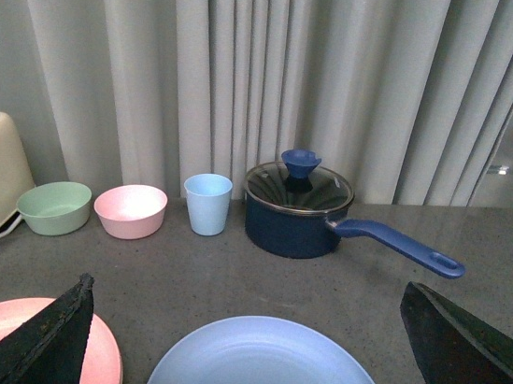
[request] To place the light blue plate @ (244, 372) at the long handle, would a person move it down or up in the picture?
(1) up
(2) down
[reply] (1)
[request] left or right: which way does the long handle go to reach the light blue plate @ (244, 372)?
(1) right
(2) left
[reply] (2)
